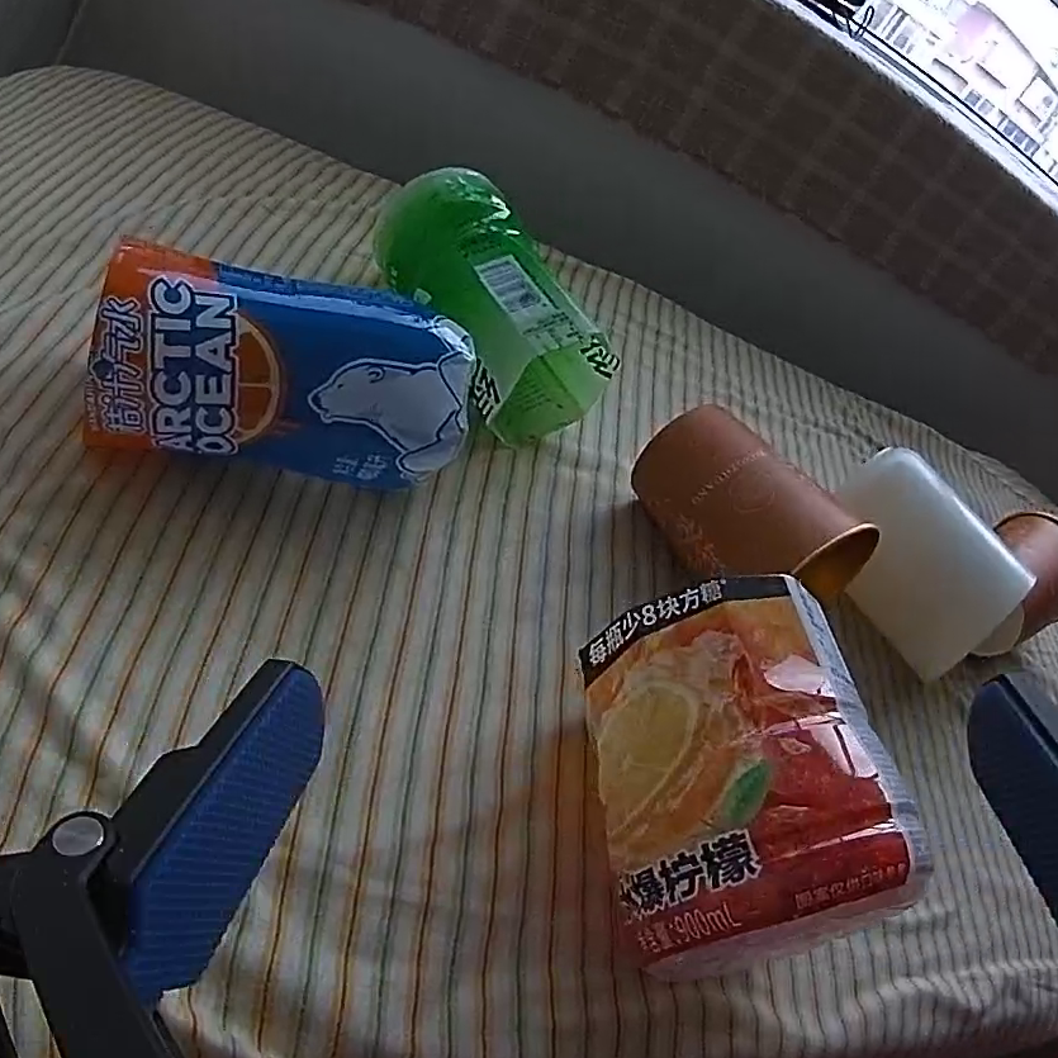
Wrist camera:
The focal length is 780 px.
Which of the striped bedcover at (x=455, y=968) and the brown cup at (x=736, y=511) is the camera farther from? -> The brown cup.
